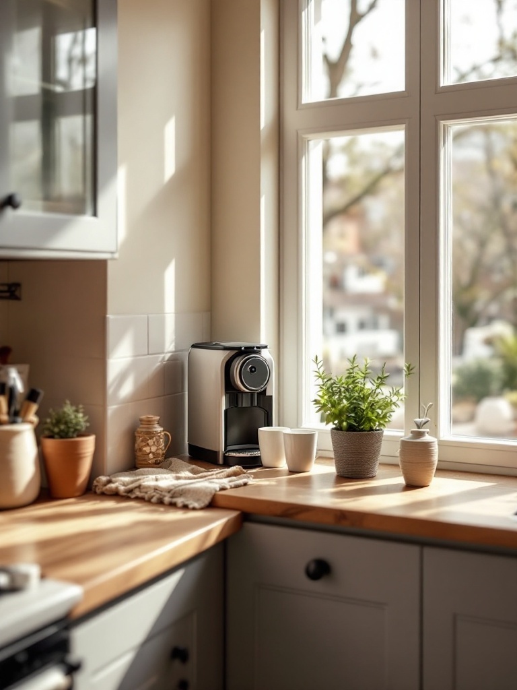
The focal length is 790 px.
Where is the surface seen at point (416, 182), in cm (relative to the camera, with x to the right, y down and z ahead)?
(47, -48, 236)

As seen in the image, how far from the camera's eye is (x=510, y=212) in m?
3.31

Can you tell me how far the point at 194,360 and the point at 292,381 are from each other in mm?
398

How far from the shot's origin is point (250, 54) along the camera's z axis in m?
2.46

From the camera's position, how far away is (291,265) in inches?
101

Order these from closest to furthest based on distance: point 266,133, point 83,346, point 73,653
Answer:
point 73,653
point 83,346
point 266,133

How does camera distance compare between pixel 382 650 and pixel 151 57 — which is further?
pixel 151 57

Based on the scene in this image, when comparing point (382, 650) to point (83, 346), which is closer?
point (382, 650)

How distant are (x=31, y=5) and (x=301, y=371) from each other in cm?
136

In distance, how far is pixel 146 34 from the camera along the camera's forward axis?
221cm

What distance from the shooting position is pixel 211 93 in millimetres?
2541

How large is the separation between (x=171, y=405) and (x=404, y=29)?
4.37 feet

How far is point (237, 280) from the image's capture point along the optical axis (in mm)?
2520

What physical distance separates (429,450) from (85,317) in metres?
0.97

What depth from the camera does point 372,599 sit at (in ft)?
5.84

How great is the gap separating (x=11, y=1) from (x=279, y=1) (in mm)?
1186

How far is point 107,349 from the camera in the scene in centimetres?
208

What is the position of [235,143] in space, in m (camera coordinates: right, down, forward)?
(-0.07, -0.64, 2.51)

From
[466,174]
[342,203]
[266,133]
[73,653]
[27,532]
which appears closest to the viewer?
[73,653]

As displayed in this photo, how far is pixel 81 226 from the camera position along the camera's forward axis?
1.79 metres

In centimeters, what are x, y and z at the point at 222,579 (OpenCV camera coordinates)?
(-9, 57, 193)

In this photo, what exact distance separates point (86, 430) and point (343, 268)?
5.04 metres

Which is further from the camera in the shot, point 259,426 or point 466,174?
point 466,174
